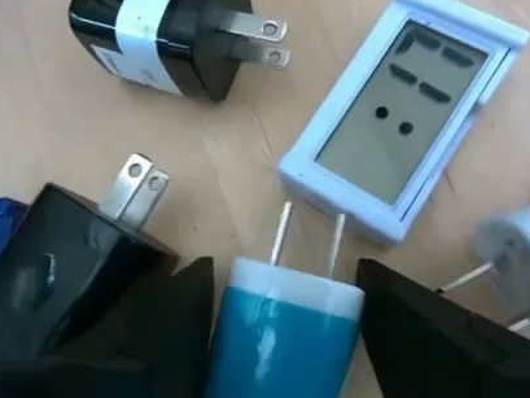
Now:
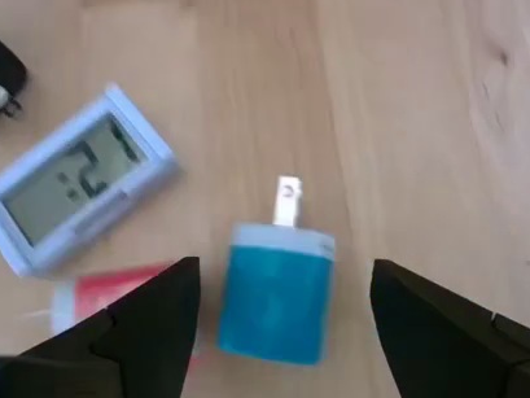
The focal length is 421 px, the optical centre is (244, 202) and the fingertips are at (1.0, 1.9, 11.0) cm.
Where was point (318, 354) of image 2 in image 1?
out of view
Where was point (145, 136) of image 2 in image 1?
[482, 26]
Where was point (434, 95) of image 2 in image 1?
out of view
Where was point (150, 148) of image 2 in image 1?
[494, 39]
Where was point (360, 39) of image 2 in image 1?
out of view
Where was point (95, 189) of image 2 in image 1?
[440, 112]
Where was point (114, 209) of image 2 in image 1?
[461, 131]
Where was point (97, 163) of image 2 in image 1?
[419, 84]
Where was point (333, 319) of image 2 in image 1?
out of view
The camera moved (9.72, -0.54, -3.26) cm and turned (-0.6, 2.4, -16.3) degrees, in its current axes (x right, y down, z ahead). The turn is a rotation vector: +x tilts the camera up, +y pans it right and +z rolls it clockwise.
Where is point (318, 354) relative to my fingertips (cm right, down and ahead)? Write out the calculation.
Same point in image 1: out of view, so can't triangulate
Estimated depth: about 12.3 cm
Right of the camera = (x - centre x) * depth / focal length = (318 - 244) * 12.3 / 421 = 2.2 cm
Down from the camera = (y - centre y) * depth / focal length = (354 - 202) * 12.3 / 421 = 4.4 cm
Offset = (right, down, depth) - fingertips = (2.2, 4.4, 12.3) - (1.0, 1.9, 11.0) = (1.2, 2.5, 1.3) cm
Is that point where the fingertips would close? no
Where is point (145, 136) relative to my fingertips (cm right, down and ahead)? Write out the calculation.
Same point in image 1: (482, 26)
Lens distortion: small
Without the rotation = (482, 26) rotated by (0.6, -2.4, 16.3) degrees = (499, 95)
Shift in x = 499 - 145 = 354 px
Pixels from centre = 499 - 244 = 255 px
Depth = (focal length * move right - pixels from centre * move ahead) / shift = (421 * 9.72 - 255 * (-3.26)) / 354 = (4092.12 - (-831.3)) / 354 = 4923.42 / 354 = 13.9 cm
Right of the camera = (x - centre x) * depth / focal length = (145 - 244) * 13.9 / 421 = -3.3 cm
Down from the camera = (y - centre y) * depth / focal length = (136 - 202) * 13.9 / 421 = -2.2 cm
Offset = (right, down, depth) - fingertips = (-3.3, -2.2, 13.9) - (1.0, 1.9, 11.0) = (-4.3, -4.1, 2.9) cm
Is that point where the fingertips would close? no
